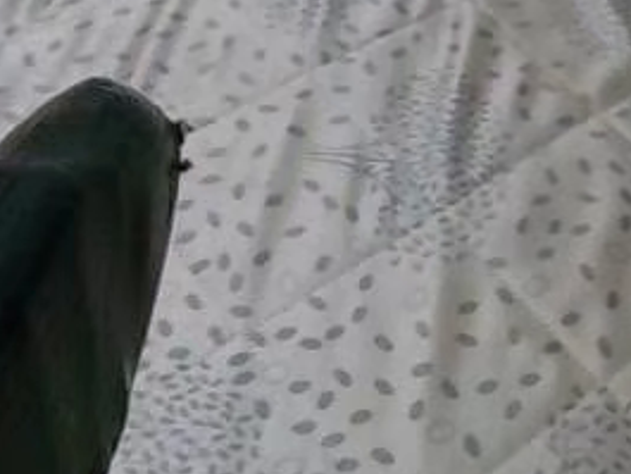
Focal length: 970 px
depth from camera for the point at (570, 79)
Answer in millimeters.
448 millimeters

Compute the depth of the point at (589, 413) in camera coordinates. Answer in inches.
14.3 inches

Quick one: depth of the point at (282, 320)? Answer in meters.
0.380 meters

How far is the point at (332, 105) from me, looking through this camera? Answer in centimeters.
43.5 centimeters

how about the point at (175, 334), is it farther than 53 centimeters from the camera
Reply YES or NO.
NO

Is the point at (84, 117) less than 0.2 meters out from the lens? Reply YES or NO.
YES

